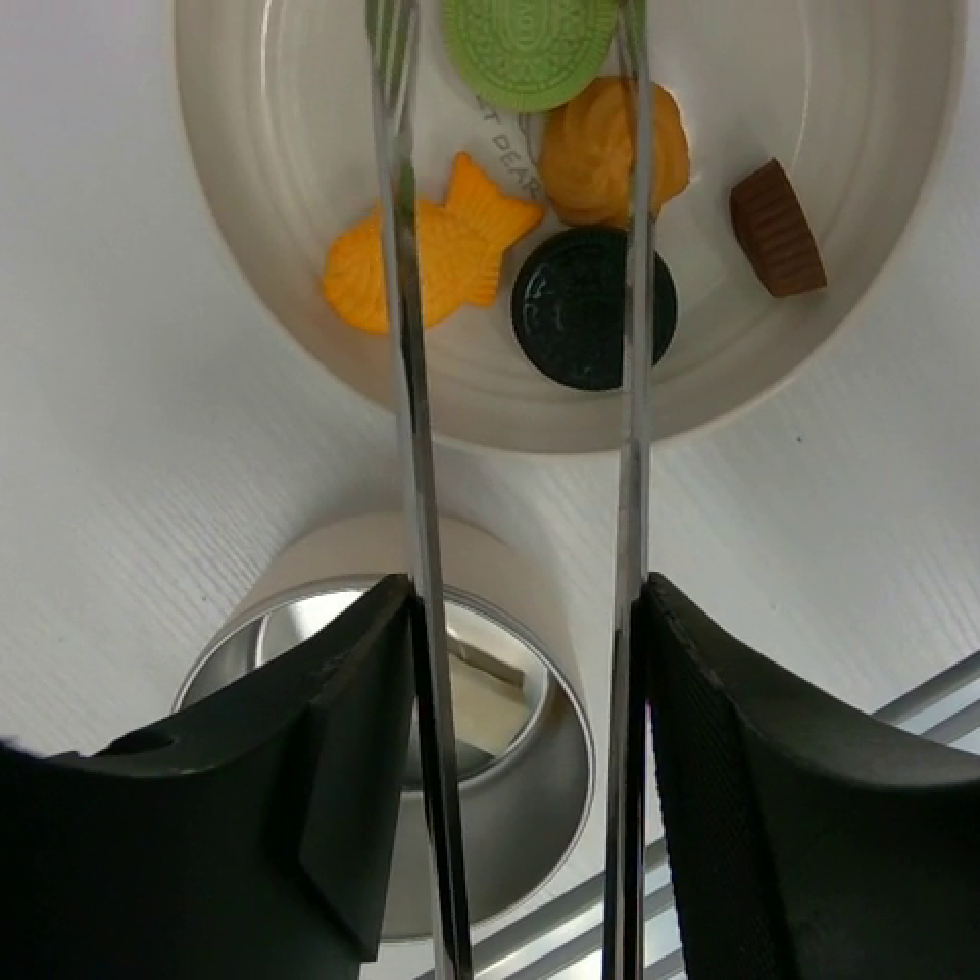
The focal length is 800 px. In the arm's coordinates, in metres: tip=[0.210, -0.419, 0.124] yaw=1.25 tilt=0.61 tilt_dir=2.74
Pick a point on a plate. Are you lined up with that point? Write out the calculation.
Plate: pixel (266, 123)
Spot straight below the gripper: (510, 463)
Offset right in the picture ≈ -0.065 m
Offset up in the picture ≈ 0.100 m
Picture right, in the arm's axes = (cos(yaw), sin(yaw)) = (cos(1.25), sin(1.25)) = (0.315, 0.949)
Picture up, in the arm's axes = (-sin(yaw), cos(yaw)) = (-0.949, 0.315)
Move = offset right × picture right + offset up × picture up = -0.065 × (0.315, 0.949) + 0.100 × (-0.949, 0.315) = (-0.115, -0.030) m
Goal = tip + move = (0.210, -0.419) + (-0.115, -0.030) = (0.095, -0.449) m
Distance to move = √((-0.115)² + (-0.030)²) = 0.119 m
Lined up (within 0.02 m)? 0.119 ≥ 0.02, so no
